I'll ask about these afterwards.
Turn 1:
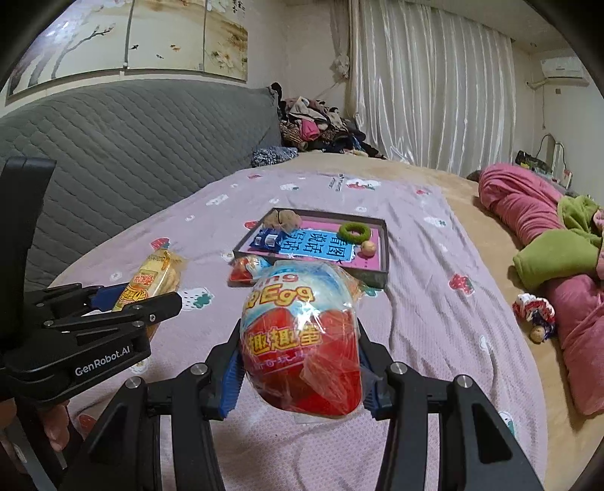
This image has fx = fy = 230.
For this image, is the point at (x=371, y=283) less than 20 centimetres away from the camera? No
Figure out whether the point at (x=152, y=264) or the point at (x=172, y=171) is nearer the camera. The point at (x=152, y=264)
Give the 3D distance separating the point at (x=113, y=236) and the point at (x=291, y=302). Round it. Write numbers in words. Eighty-one centimetres
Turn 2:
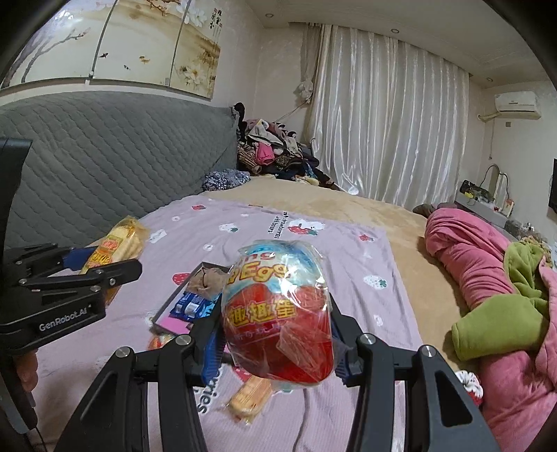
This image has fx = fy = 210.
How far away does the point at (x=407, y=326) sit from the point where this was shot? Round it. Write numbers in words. Forty-two centimetres
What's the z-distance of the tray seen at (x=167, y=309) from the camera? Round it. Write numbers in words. Forty centimetres
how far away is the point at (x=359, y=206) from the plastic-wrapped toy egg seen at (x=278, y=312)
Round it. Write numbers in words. One hundred thirty-seven centimetres
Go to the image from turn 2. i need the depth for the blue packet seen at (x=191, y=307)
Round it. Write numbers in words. Forty centimetres
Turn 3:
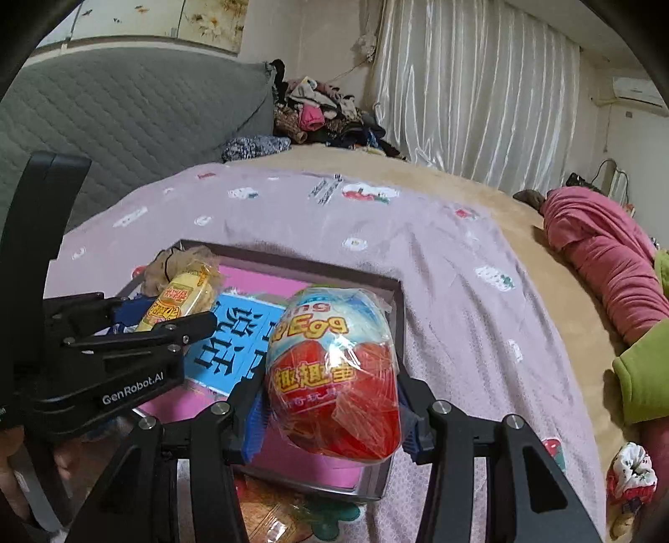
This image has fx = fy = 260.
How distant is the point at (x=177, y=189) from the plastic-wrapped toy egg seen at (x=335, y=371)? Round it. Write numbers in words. Sixty-nine centimetres
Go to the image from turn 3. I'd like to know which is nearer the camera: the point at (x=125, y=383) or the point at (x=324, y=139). The point at (x=125, y=383)
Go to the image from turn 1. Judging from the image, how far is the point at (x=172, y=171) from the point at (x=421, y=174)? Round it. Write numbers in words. One hundred thirty-four centimetres
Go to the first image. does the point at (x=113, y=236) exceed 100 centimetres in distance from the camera No
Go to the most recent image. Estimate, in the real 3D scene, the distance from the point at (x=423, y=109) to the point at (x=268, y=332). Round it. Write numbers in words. Two hundred forty centimetres
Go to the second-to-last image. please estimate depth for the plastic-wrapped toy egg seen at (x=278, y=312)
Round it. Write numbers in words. Seven centimetres
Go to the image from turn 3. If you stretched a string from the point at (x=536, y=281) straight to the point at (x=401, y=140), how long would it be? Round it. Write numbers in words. Two hundred six centimetres
